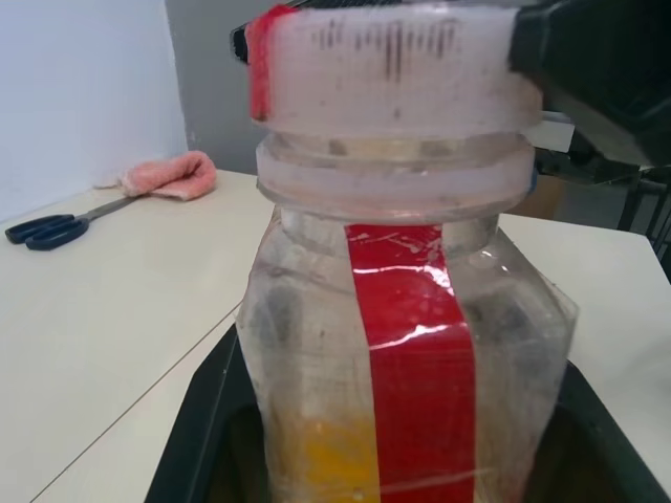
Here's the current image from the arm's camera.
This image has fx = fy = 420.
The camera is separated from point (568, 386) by 0.066 m.
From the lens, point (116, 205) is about 0.598 m away.
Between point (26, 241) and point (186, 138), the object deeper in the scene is point (186, 138).
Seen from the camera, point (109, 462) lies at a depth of 0.251 m.
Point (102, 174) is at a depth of 0.672 m.
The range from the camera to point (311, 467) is 0.060 m.
